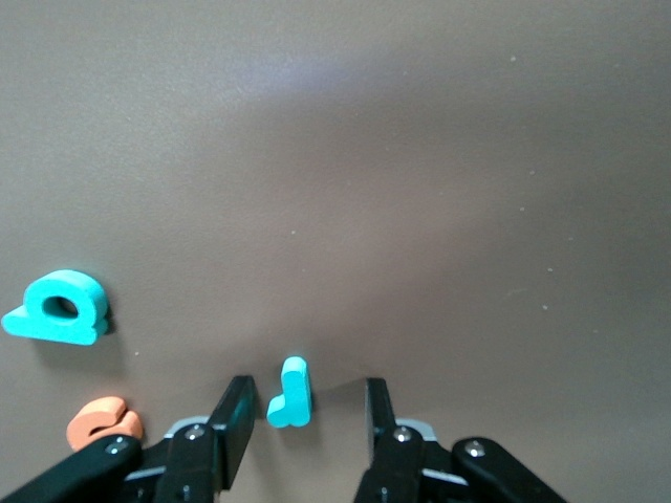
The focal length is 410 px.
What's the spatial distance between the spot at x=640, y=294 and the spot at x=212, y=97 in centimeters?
~15.8 cm
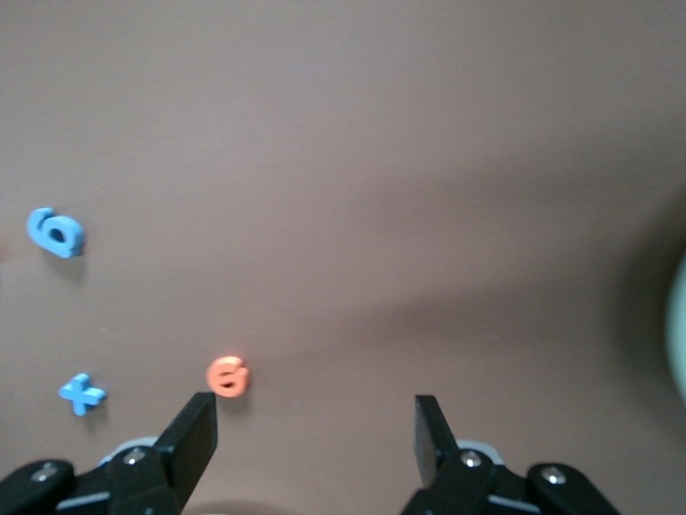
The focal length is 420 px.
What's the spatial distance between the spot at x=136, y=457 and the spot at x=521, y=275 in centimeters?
~20.9 cm
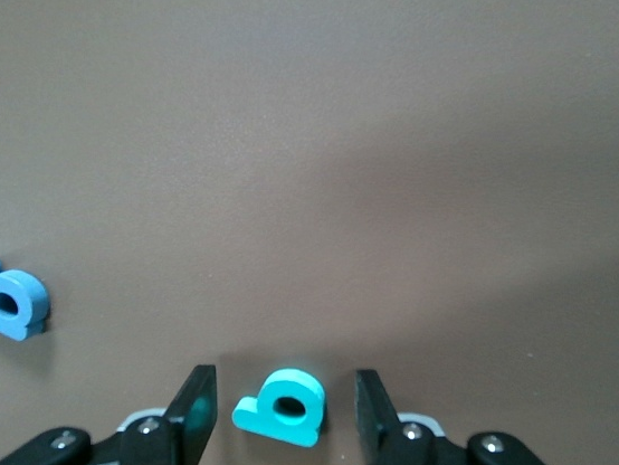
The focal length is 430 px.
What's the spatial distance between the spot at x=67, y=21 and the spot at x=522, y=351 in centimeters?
~19.4 cm
